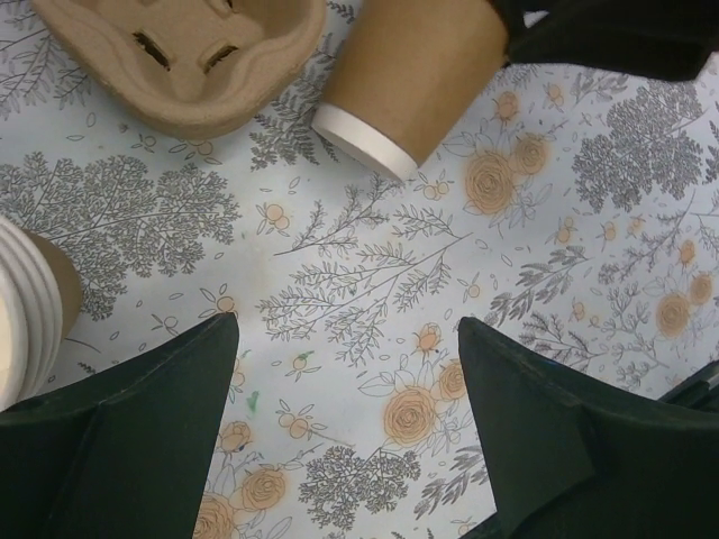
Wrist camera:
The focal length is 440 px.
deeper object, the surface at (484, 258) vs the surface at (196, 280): The surface at (484, 258)
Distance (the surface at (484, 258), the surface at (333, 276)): 11.3 cm
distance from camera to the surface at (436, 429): 31.1 cm
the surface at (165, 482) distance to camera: 9.4 cm
